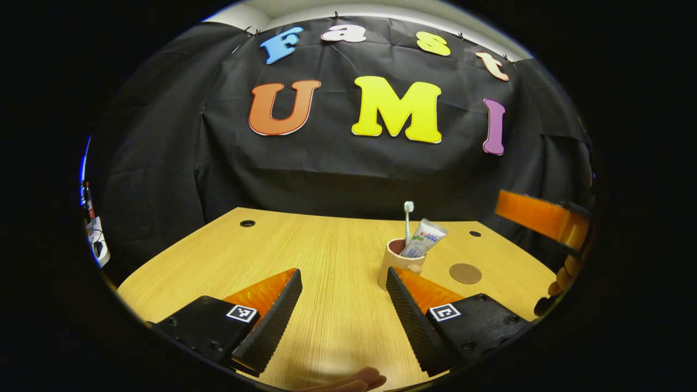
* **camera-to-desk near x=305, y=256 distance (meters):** 0.370
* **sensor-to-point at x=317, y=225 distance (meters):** 0.543
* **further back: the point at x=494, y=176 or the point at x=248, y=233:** point at x=494, y=176
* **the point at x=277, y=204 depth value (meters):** 0.648
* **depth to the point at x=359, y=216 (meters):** 0.671
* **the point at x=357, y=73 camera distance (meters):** 0.522
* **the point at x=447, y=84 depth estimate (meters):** 0.482
